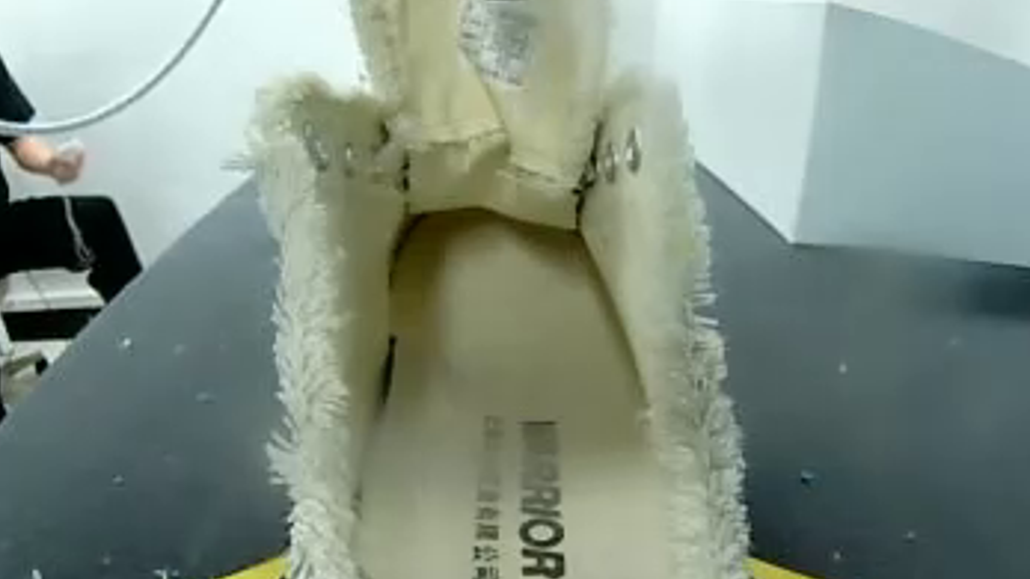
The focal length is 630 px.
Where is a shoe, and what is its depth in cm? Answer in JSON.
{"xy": [506, 452], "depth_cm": 13.6}
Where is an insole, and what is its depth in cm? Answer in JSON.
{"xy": [512, 527], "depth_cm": 12.0}
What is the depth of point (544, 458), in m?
0.14
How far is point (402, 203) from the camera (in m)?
0.17
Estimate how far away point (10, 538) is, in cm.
12.8
